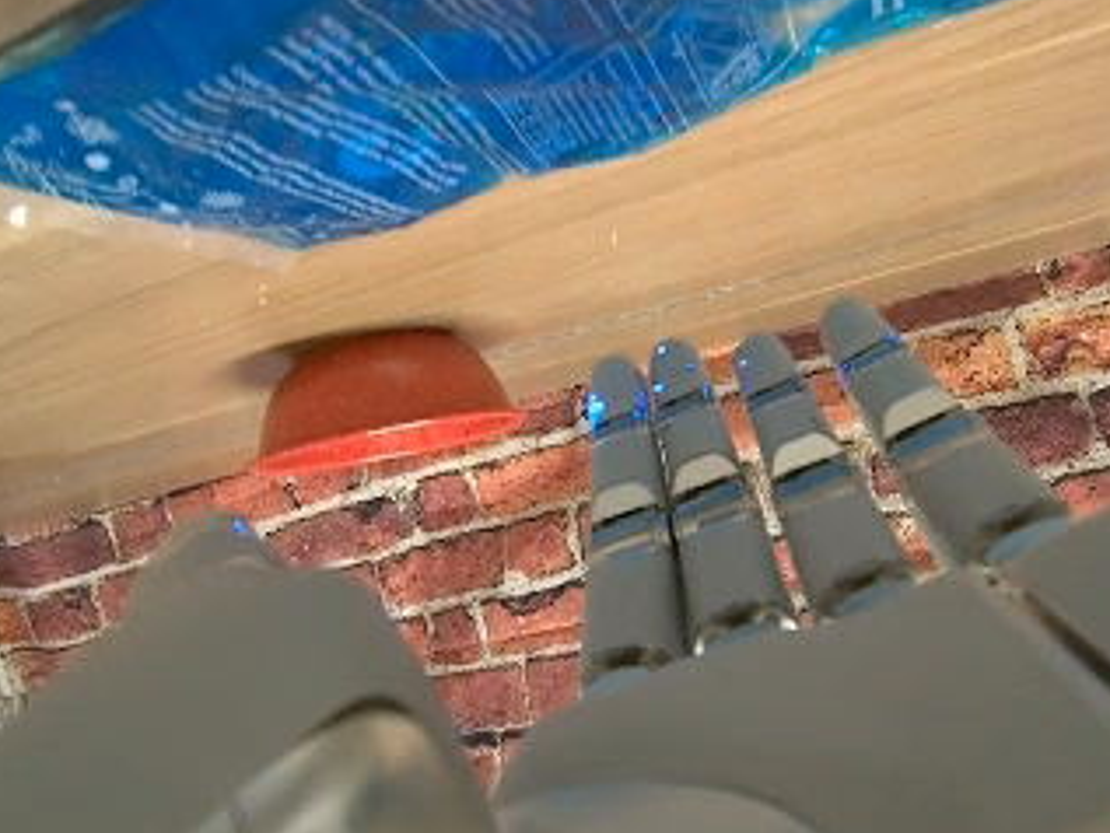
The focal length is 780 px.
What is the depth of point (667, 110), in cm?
20.6
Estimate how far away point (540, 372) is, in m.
0.698
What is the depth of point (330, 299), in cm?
34.9
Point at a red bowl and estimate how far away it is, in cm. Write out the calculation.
Position in the image: (386, 393)
Edges: (266, 415), (494, 377)
Size in the image = √((494 − 266)² + (415 − 377)²) = 231 px
True size ≈ 12.2 cm
Distance from the camera = focal length × true size / size in the image = 780 × 12.2 / 231 = 41.2 cm
